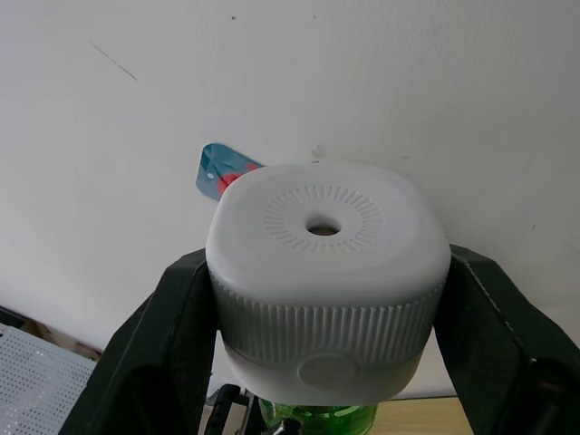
From the viewpoint of this photo, the point at (346, 118) is 156 millimeters away.
The distance between the lens and the point at (376, 120) is 152 millimeters.
The direct distance between the point at (346, 118) and the point at (459, 376) works out to 111 millimeters.
